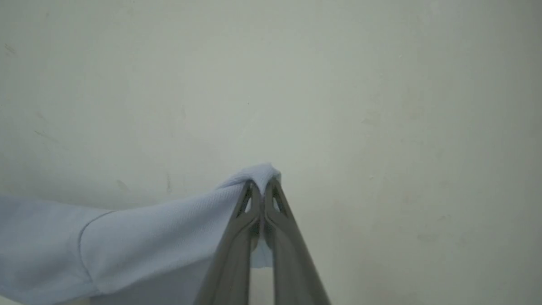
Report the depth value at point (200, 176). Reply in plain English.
Point (200, 176) has a depth from the camera of 24.5 centimeters.
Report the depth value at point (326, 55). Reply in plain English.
Point (326, 55) has a depth from the camera of 19.8 centimeters.
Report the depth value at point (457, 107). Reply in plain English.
Point (457, 107) has a depth from the camera of 19.6 centimeters.
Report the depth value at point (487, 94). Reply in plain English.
Point (487, 94) has a depth from the camera of 18.9 centimeters.
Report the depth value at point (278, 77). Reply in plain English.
Point (278, 77) has a depth from the camera of 20.0 centimeters.
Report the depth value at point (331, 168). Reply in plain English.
Point (331, 168) has a depth from the camera of 22.9 centimeters.
